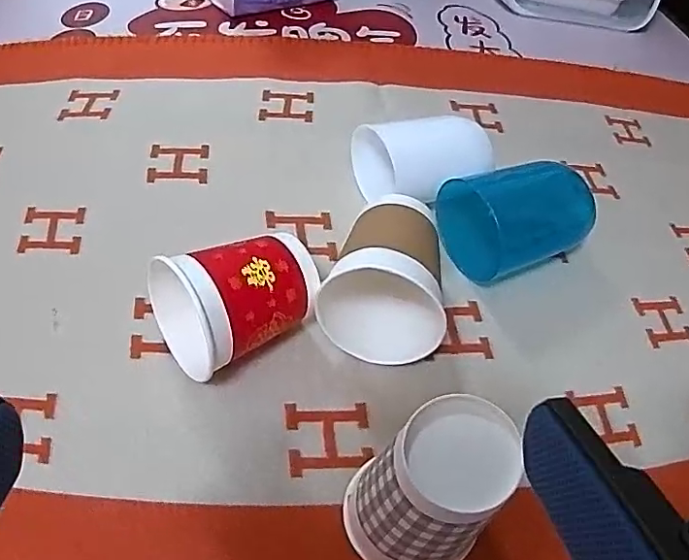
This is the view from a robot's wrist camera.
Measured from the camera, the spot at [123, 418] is 303mm away.
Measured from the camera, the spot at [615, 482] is 85mm away.
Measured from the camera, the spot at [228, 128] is 467mm away.
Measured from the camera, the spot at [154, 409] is 310mm away.
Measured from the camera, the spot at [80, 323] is 335mm away.
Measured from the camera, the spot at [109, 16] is 573mm away.
